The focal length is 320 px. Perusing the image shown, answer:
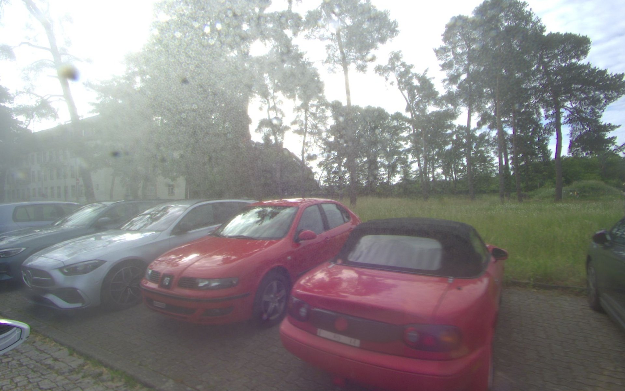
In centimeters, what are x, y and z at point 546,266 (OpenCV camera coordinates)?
(391, 104, 535)

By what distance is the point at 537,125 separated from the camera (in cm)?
4010

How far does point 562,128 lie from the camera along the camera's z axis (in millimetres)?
36542

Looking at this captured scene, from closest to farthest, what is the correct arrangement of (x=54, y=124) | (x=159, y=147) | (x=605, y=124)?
(x=159, y=147), (x=54, y=124), (x=605, y=124)

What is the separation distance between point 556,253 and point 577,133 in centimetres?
4161

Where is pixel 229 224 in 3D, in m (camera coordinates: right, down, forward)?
(-1.33, 0.36, 5.13)

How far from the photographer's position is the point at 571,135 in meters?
37.5

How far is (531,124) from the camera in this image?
41044 millimetres

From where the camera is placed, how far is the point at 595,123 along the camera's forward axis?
35337 millimetres

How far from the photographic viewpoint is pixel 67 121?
22.8 meters

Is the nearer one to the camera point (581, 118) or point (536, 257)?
point (536, 257)

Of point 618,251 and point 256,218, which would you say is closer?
point 618,251

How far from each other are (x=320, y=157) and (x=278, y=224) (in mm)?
52341

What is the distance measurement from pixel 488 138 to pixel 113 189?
181 feet

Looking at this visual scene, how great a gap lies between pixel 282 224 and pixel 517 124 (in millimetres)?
45492

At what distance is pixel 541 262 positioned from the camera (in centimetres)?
559

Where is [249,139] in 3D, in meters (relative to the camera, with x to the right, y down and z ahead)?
(-3.33, -3.10, 16.67)

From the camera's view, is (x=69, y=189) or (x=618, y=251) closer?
(x=618, y=251)

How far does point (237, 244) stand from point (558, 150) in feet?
145

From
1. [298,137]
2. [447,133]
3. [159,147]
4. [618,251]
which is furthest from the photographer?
[298,137]

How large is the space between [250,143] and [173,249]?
11.5 meters

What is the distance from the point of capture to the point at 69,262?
13.7ft

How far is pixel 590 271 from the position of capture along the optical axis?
14.4 feet
